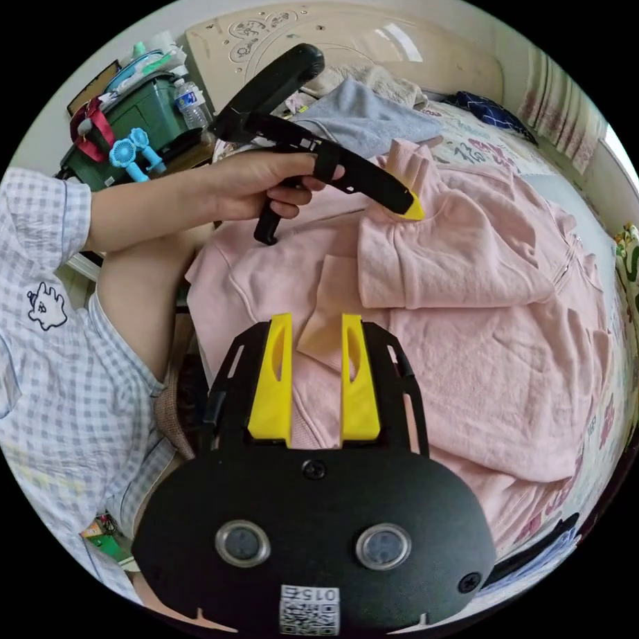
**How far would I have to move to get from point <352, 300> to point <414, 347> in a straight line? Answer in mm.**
Approximately 110 millimetres

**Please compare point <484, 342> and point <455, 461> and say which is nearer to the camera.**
Point <455, 461>

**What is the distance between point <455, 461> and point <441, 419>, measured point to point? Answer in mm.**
Approximately 76 millimetres

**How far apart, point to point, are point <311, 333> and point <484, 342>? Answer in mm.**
Approximately 266 millimetres

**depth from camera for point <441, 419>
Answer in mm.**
Approximately 220 millimetres

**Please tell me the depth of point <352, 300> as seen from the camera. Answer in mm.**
Approximately 277 millimetres

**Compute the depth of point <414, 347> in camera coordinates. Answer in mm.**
Approximately 251 millimetres

